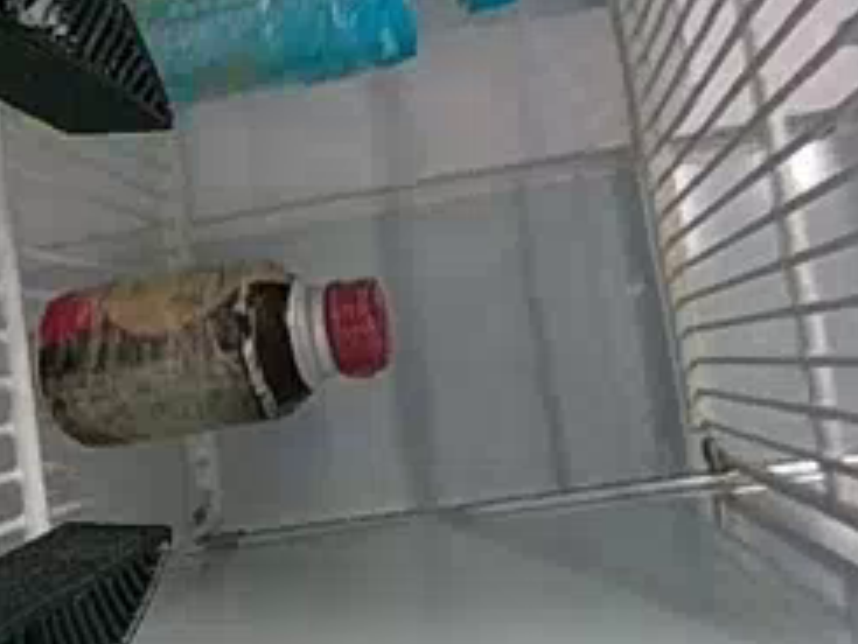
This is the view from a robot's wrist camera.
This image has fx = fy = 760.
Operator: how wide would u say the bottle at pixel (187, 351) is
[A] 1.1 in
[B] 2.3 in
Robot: [B] 2.3 in
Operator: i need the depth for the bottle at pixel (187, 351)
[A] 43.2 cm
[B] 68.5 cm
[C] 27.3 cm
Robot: [C] 27.3 cm
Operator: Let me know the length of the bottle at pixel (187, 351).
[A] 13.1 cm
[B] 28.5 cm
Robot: [A] 13.1 cm
